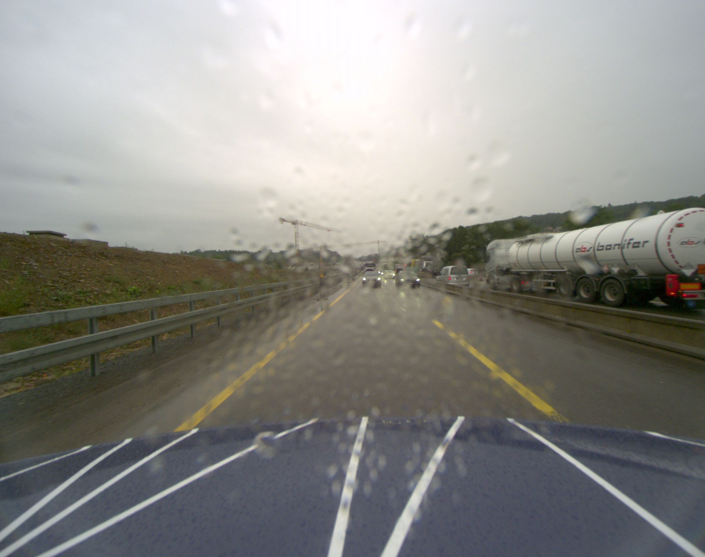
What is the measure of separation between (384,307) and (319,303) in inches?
174

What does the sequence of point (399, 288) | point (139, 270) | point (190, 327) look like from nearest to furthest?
point (190, 327), point (139, 270), point (399, 288)

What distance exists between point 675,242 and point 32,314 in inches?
779

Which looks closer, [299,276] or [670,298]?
[670,298]

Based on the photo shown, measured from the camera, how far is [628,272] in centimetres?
988

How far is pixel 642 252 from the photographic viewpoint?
9.10m

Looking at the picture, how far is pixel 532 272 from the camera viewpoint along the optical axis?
16525 millimetres

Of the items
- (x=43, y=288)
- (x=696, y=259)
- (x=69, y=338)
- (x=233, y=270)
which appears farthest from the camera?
(x=233, y=270)

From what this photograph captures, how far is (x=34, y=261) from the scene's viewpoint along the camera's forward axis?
1161cm

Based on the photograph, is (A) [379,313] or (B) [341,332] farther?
(A) [379,313]

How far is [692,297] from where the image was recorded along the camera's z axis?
7677 millimetres

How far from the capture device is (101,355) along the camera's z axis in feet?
15.4

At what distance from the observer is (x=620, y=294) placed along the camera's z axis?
32.3ft

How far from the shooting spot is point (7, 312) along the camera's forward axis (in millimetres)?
8558

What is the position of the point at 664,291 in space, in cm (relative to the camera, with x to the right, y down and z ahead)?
(965, 41, 829)

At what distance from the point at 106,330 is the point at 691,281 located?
61.2ft

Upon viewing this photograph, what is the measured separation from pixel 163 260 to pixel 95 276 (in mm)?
6652

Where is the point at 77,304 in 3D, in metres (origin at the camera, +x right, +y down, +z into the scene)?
(-9.83, 0.94, 10.68)

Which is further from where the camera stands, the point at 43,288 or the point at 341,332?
the point at 43,288

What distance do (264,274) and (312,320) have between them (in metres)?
24.3

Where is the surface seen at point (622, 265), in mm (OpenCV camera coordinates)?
(10012, -482, 10012)

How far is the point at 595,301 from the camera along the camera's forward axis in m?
11.0

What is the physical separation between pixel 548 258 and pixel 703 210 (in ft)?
21.4
